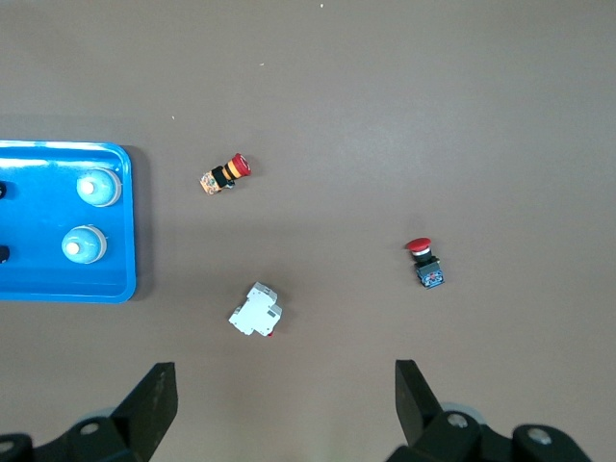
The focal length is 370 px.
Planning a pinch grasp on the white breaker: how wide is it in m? ~0.065m
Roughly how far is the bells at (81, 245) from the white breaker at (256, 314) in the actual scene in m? ~0.303m
